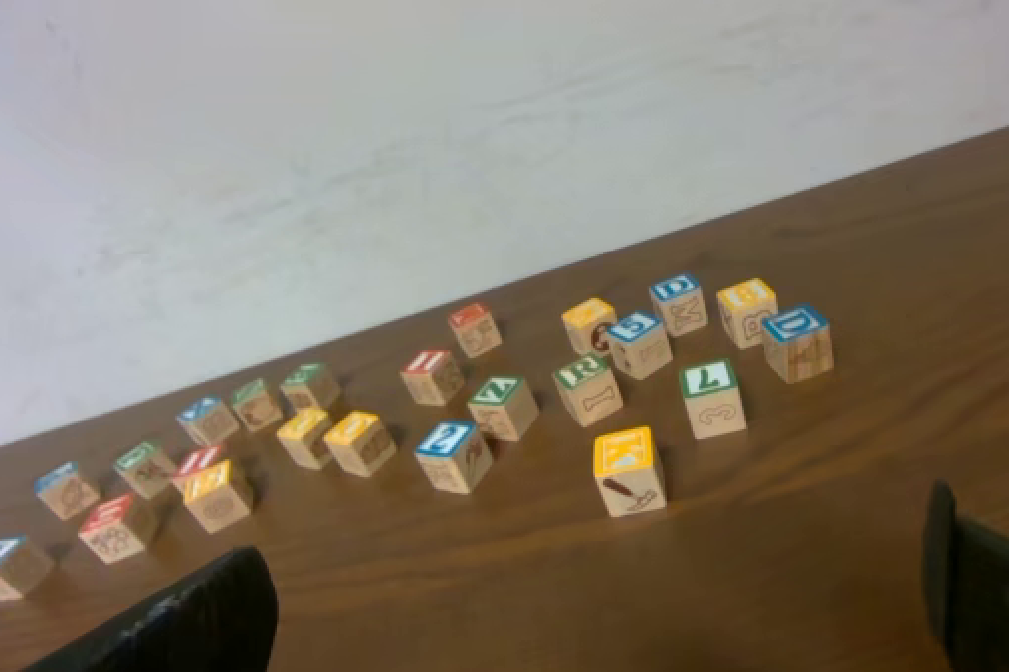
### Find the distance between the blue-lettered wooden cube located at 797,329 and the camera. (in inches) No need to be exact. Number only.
15

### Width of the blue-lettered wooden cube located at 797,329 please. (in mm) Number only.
37

